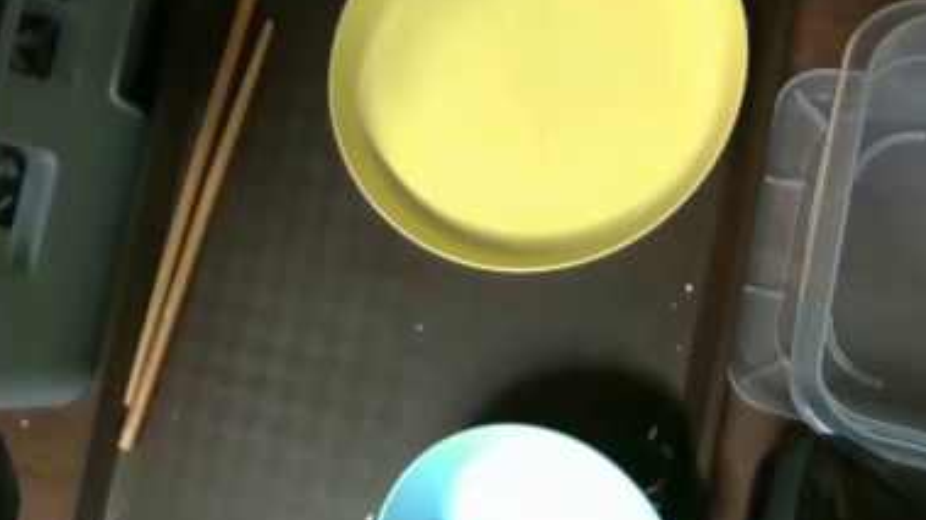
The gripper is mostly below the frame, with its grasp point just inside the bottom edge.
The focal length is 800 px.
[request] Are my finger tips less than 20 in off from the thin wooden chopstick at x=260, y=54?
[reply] Yes.
